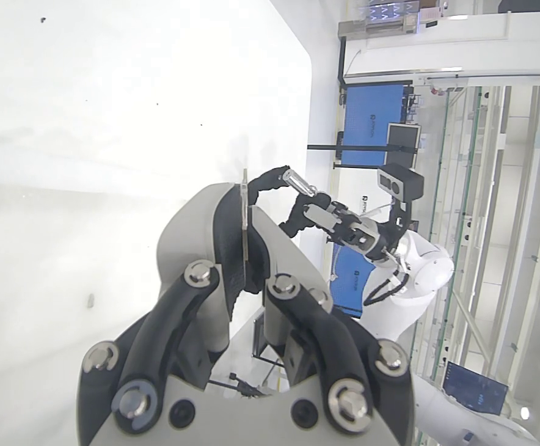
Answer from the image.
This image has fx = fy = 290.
The surface at <330, 0> is how far from the surface at <530, 181>, in meters?
3.32

Can you see whether the surface at <238, 227> or the surface at <530, 181> is farther from the camera?
surface at <530, 181>

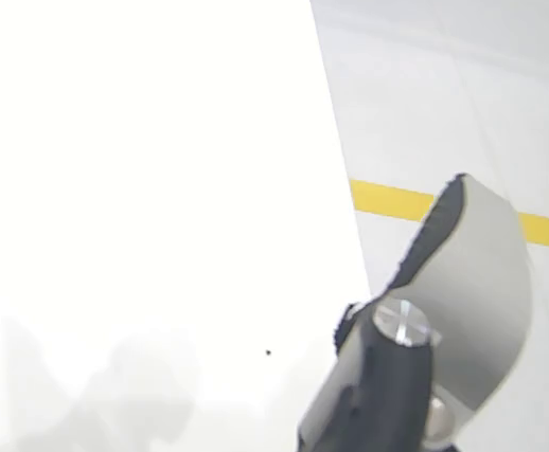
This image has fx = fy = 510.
The surface at <512, 62> is how far from the surface at <488, 351>, in meters?
2.04

Can you see whether the surface at <512, 62> or the surface at <257, 197> is farther from the camera?
surface at <512, 62>

